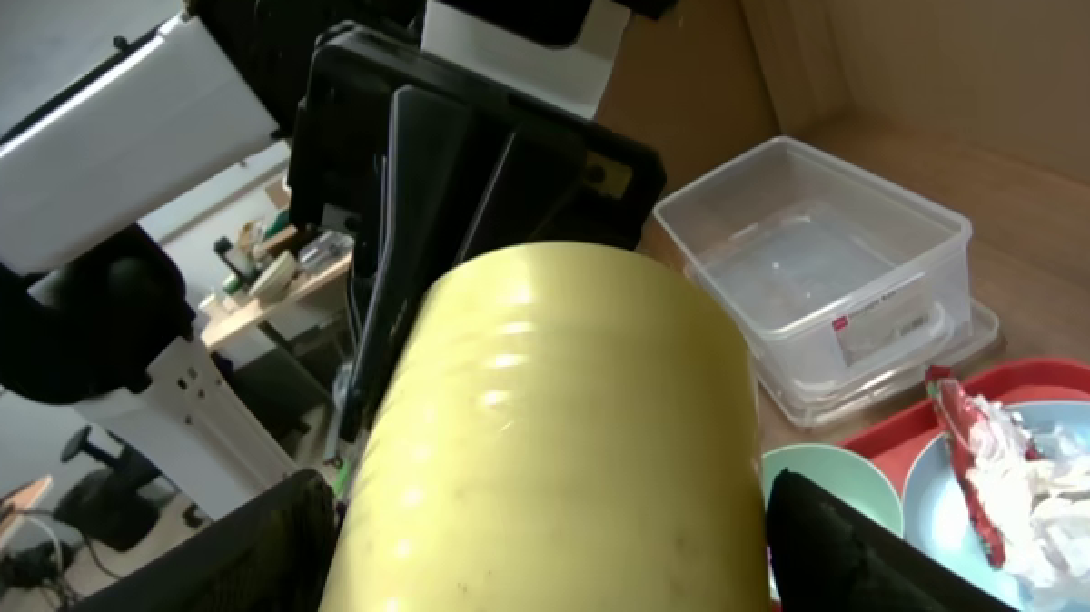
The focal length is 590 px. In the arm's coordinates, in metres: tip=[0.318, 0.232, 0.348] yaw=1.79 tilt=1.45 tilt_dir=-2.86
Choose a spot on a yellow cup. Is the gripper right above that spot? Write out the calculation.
Yellow cup: pixel (556, 493)
Going straight down, the gripper lands at: (547, 500)
Error right in the image ≈ 0.010 m
Error up in the image ≈ -0.012 m
Image right, in the arm's axes = (cos(yaw), sin(yaw)) = (cos(1.79), sin(1.79)) = (-0.217, 0.976)
Image up, in the arm's axes = (-sin(yaw), cos(yaw)) = (-0.976, -0.217)
Move = error right × image right + error up × image up = 0.010 × (-0.217, 0.976) + (-0.012) × (-0.976, -0.217) = (0.010, 0.012) m
Goal = tip + move = (0.318, 0.232) + (0.010, 0.012) = (0.328, 0.244) m
Length of the move = √(0.010² + 0.012²) = 0.016 m
Lined up (within 0.02 m)? 0.016 < 0.02, so yes
